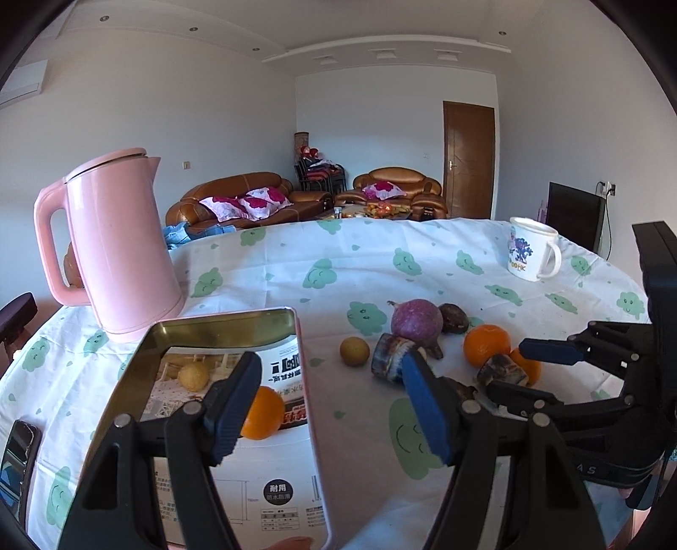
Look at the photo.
(1) From where this photo was taken, how far away is pixel <451, 166>?
Solution: 358.5 centimeters
(2) Checking: how far is the pink tin at <293, 451> from my camera right now?
Solution: 15.0 centimeters
(3) i need the depth for the small yellow fruit at <194, 377>
Solution: 18.7 centimeters
(4) Relative to the camera, is pixel <283, 359> nearer than pixel <389, 311>? (Y/N)
Solution: Y
(5) what is distance of pixel <490, 383> to the camera
Solution: 14.5 centimeters
(6) Please determine how far apart the small yellow fruit at <194, 377> and the pink tin at <293, 451> are.
Solution: 10.4 centimeters
(7) What's the 3D distance pixel <296, 68> to pixel <451, 166>?
Solution: 315.9 centimeters
